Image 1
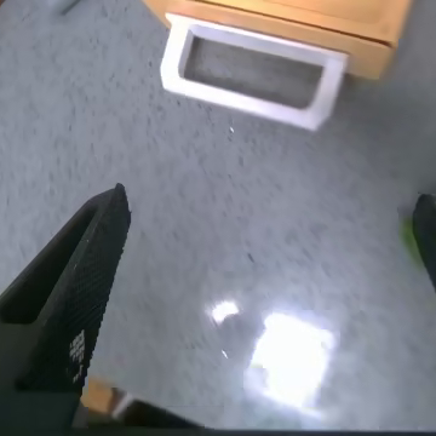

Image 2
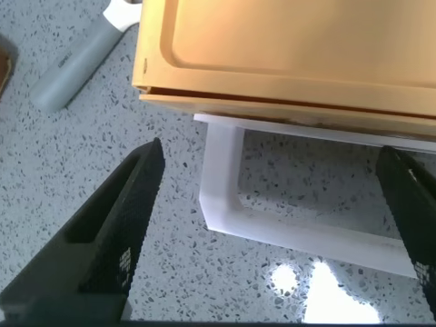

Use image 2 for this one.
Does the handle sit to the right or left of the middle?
left
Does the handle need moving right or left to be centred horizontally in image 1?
left
